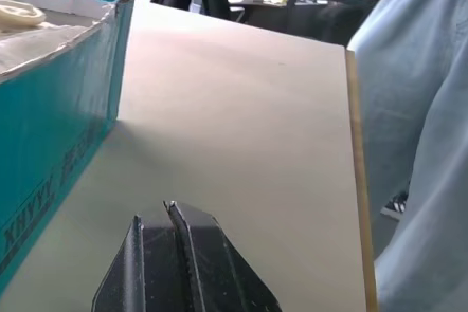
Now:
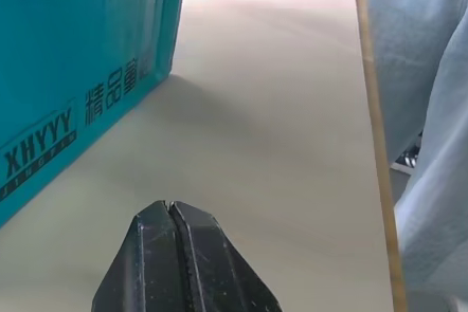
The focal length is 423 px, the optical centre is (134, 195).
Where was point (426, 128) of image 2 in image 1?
[413, 179]
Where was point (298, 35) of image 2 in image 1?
[290, 91]
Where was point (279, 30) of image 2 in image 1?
[272, 85]
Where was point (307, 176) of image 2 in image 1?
[290, 232]
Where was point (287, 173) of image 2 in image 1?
[271, 229]
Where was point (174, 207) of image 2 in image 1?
on the gripper
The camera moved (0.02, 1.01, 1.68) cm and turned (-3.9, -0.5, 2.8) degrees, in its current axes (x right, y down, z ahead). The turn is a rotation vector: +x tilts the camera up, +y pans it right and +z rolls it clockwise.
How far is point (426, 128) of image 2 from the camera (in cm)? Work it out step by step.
Match in image 1: (413, 179)
Lens distortion: small
Without the rotation = (413, 179) rotated by (3.9, 0.5, -2.8) degrees = (418, 136)
Parallax in x = 418 - 426 = -8 px, too small to triangulate
Depth by eye ≈ 63.0 cm
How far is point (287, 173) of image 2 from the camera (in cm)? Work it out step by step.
Match in image 1: (271, 229)
Lens distortion: small
Without the rotation = (271, 229) rotated by (3.9, 0.5, -2.8) degrees = (276, 193)
Parallax in y = 193 - 173 = 20 px
Pixels from centre = 193 - 195 = -2 px
Depth = (focal length · move down - pixels from centre · move ahead) / parallax = (423 · 1.01 - (-2) · 1.68) / 20 = (427.23 - (-3.36)) / 20 = 430.59 / 20 = 21.5 cm
